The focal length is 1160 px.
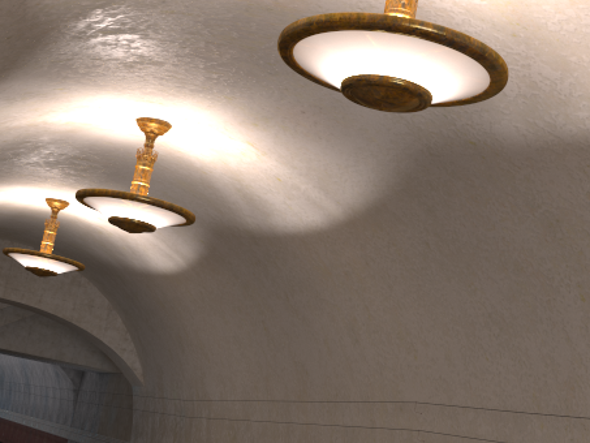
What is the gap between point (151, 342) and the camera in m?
17.8

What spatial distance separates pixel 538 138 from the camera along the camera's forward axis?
6.80 meters

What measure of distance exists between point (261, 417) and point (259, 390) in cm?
33

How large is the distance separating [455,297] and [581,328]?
1.47 m

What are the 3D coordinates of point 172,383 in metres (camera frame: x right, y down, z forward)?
(-1.84, 2.43, 17.33)

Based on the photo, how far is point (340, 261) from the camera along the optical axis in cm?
1031

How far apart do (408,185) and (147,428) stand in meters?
11.4

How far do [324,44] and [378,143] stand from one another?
11.2 ft

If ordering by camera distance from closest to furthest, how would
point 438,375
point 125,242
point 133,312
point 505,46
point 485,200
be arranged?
point 505,46
point 485,200
point 438,375
point 125,242
point 133,312

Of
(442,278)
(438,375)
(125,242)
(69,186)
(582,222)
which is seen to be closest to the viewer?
(582,222)

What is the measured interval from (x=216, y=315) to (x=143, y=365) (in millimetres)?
4827

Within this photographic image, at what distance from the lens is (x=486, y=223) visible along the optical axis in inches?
312

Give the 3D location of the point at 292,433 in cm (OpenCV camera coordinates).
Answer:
(-3, 232, 1273)

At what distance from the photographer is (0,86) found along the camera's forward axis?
25.8 ft

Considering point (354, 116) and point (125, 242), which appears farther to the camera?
point (125, 242)

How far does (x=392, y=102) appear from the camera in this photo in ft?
16.1

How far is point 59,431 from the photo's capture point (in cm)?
2607

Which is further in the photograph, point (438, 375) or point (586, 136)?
point (438, 375)

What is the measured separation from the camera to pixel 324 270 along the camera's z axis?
35.2 feet

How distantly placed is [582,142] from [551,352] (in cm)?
194

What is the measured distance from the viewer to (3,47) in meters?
6.73

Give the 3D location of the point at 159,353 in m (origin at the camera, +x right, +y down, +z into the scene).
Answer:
(-2.07, 2.02, 17.66)
